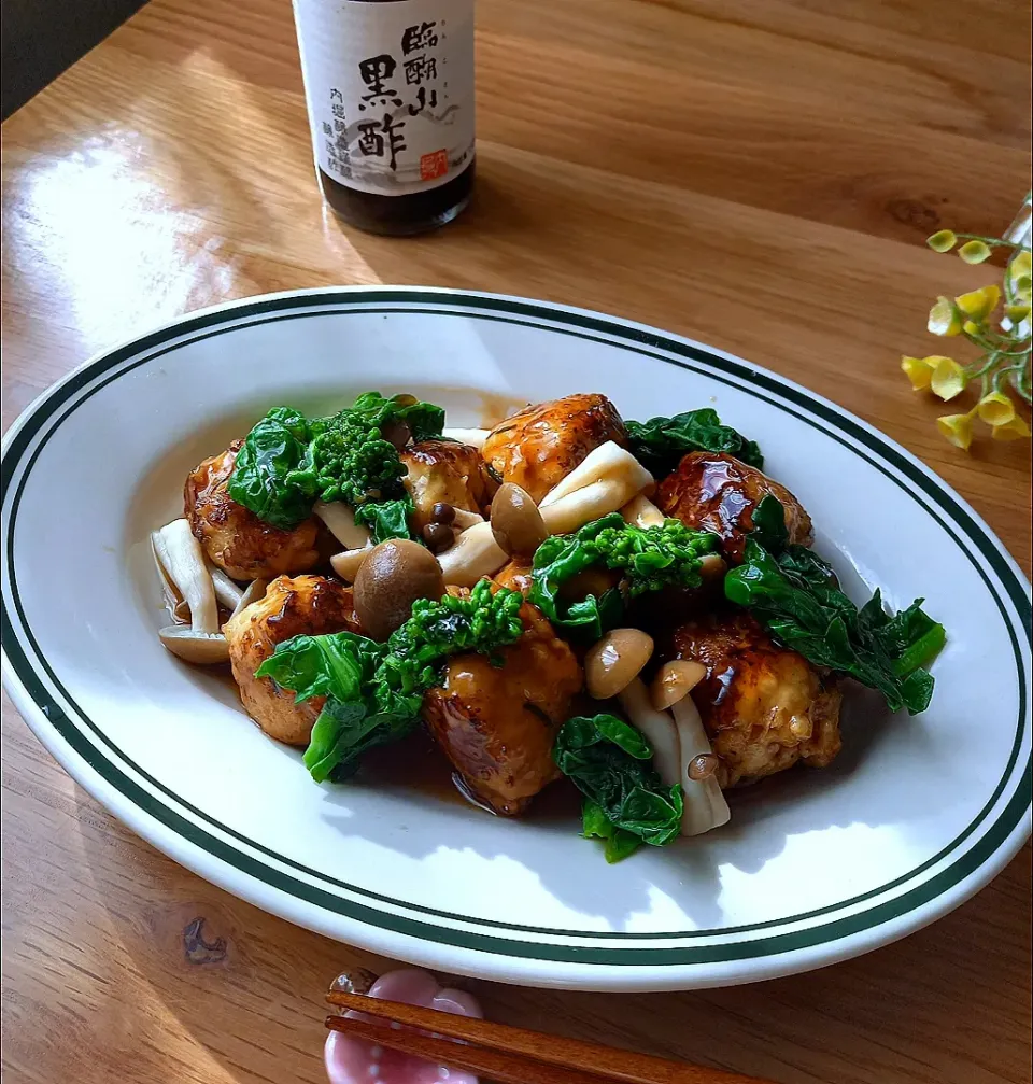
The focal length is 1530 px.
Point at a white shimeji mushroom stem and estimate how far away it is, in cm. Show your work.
Position in the image: (193, 594)
Opposite edges: (173, 520), (206, 663)
Apparent size = sqrt((206 - 173)^2 + (663 - 520)^2) = 147 px
True size ≈ 3.8 cm
Depth = focal length * true size / apparent size = 1530 * 3.8 / 147 = 39.6 cm
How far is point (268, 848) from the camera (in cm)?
33.3
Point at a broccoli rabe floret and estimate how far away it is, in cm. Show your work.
Position in the image: (386, 671)
Opposite edges: (306, 751), (521, 595)
Apparent size = sqrt((521 - 306)^2 + (751 - 595)^2) = 266 px
True size ≈ 6.1 cm
Depth = focal length * true size / apparent size = 1530 * 6.1 / 266 = 35.1 cm
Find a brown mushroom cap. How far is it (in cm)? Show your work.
Position in the image: (395, 585)
Opposite edges: (363, 628), (423, 547)
Apparent size = sqrt((423 - 363)^2 + (628 - 547)^2) = 101 px
True size ≈ 2.4 cm
Depth = focal length * true size / apparent size = 1530 * 2.4 / 101 = 36.4 cm
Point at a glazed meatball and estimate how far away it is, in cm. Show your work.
Position in the image: (505, 716)
Opposite edges: (477, 798), (540, 614)
Apparent size = sqrt((540 - 477)^2 + (798 - 614)^2) = 194 px
True size ≈ 4.5 cm
Depth = focal length * true size / apparent size = 1530 * 4.5 / 194 = 35.5 cm
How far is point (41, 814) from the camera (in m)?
0.38
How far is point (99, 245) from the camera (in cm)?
52.6
